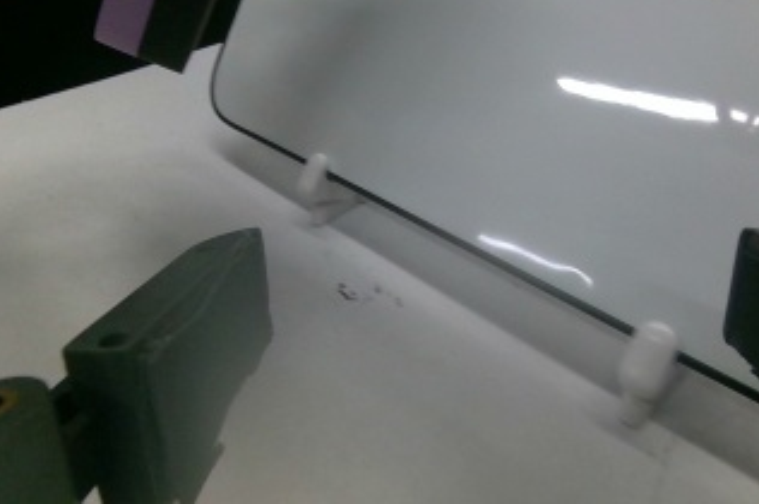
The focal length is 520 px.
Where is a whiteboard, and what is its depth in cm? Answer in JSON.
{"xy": [606, 94], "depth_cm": 17.8}
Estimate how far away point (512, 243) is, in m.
0.19
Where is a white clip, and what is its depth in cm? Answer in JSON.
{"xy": [330, 200], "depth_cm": 25.7}
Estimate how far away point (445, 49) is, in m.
0.22
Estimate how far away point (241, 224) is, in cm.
26.6
